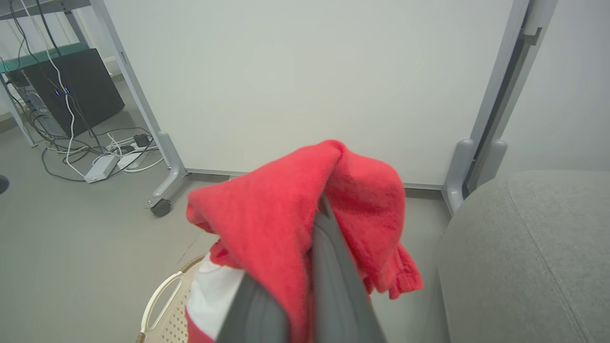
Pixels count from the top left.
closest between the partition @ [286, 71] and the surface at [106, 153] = partition @ [286, 71]
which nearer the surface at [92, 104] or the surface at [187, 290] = surface at [187, 290]
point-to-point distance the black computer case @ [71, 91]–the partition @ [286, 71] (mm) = 1678
